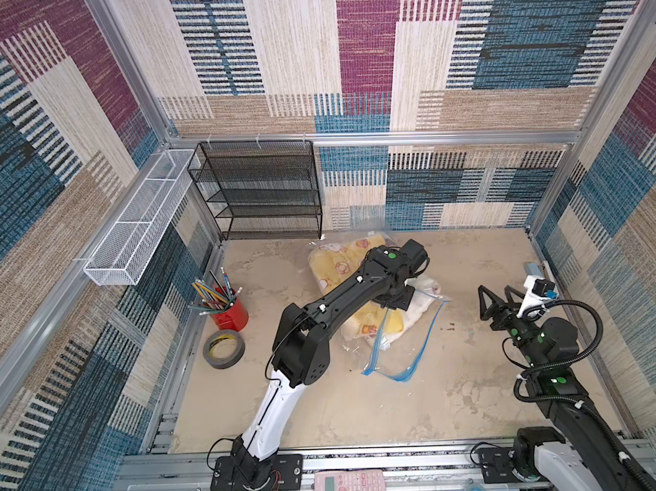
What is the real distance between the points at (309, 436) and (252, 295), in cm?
47.6
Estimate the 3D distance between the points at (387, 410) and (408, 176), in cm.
71.3
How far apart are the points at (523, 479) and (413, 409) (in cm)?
27.5
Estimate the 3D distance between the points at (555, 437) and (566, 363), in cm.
17.6
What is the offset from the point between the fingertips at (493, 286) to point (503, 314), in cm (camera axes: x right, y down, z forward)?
-1.5, 5.2, -9.4
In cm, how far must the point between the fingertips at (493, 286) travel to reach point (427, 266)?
16.5
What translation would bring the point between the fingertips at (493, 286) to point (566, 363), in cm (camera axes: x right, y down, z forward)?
5.9, 12.7, -18.7
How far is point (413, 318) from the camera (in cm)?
95.6
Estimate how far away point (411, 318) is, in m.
0.957
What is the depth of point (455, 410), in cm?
83.8
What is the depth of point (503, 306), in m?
0.692
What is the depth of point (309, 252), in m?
1.100
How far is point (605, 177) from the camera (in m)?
0.886
